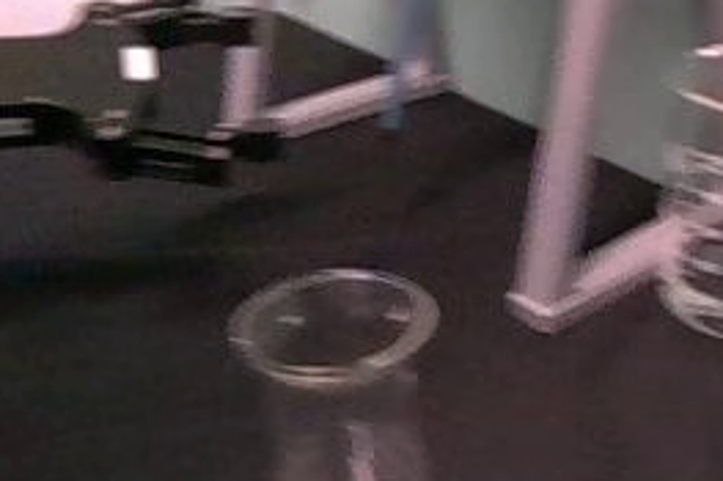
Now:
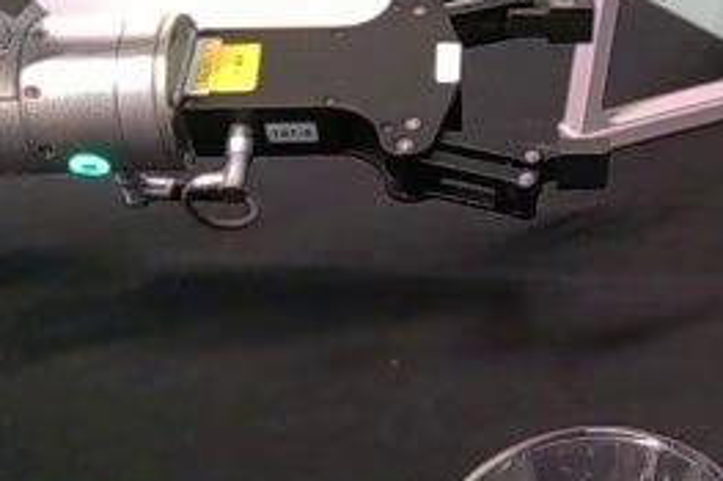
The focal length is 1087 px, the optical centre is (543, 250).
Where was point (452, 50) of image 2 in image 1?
[144, 53]
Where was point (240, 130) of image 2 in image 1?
out of view
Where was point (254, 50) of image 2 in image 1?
out of view
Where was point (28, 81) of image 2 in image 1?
out of view
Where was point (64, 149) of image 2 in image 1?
out of view
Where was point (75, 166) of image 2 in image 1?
out of view
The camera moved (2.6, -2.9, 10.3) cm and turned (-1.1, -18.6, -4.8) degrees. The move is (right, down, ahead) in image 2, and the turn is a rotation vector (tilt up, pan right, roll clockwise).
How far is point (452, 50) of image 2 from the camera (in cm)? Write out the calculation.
Match in image 1: (144, 53)
Lens distortion: small
With the camera's turn undone = (144, 53) rotated by (1.1, 18.6, 4.8) degrees = (530, 27)
Parallax in x = 530 − 452 = 78 px
Pixels from centre = 530 − 543 = -13 px
Depth = (focal length × move right − pixels from centre × move ahead) / parallax = (1087 × 2.6 − (-13) × 10.3) / 78 = (2826.2 − (-133.9)) / 78 = 2960.1 / 78 = 37.9 cm
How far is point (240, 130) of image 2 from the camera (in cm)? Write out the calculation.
Match in image 1: out of view, so can't triangulate
Depth by eye ≈ 37.6 cm
